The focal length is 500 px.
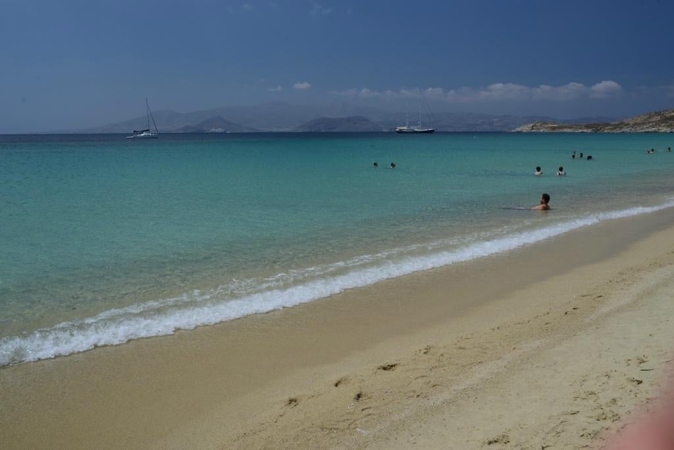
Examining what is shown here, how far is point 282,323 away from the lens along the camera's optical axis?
23.5 feet

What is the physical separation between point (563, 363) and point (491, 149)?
220 ft

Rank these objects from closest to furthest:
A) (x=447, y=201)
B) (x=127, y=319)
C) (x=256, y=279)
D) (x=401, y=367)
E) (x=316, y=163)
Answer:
(x=401, y=367) < (x=127, y=319) < (x=256, y=279) < (x=447, y=201) < (x=316, y=163)

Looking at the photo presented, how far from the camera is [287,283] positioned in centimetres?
891

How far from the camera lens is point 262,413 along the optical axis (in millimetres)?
4828

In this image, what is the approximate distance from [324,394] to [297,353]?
114 centimetres

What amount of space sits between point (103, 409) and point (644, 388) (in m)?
5.06

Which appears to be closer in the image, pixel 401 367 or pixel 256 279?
pixel 401 367

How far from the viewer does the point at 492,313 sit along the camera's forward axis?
7.41m

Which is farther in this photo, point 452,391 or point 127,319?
point 127,319

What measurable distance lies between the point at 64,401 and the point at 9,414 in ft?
1.57

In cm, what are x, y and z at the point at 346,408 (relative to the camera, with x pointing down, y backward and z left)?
(172, -474, -9)

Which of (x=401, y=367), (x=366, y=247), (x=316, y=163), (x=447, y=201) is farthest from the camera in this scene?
(x=316, y=163)

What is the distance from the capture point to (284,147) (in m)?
76.6

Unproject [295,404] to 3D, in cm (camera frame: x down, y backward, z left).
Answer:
(176, -493, 41)

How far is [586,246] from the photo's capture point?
12.0 m

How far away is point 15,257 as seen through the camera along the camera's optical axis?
36.0ft

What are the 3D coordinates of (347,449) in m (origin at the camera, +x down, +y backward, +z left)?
(1.80, -4.03, -0.09)

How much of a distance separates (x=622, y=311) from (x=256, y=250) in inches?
291

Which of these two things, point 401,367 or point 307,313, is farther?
point 307,313

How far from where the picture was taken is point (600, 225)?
14664 mm

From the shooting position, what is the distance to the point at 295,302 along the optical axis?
8.00 metres

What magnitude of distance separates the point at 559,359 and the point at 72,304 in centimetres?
711
